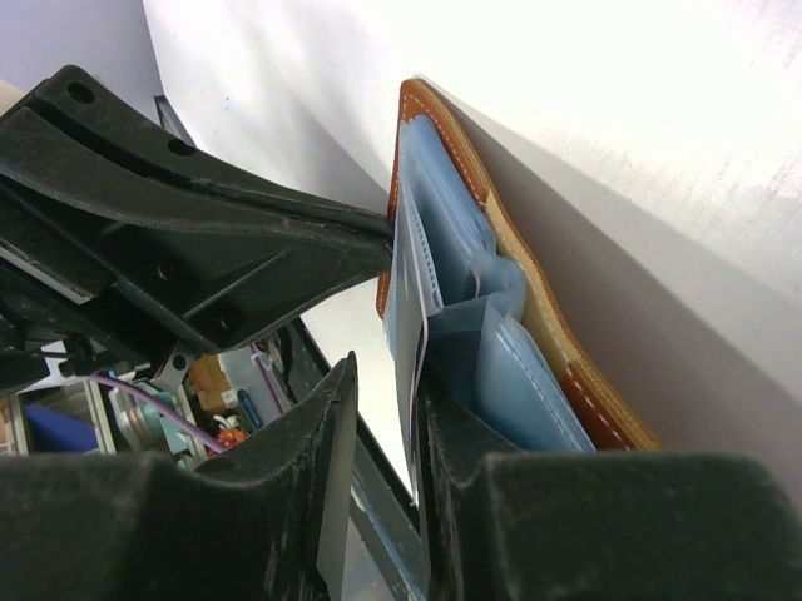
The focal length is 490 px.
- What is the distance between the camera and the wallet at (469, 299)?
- About 12.0 cm.
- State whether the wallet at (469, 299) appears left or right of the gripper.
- Right.
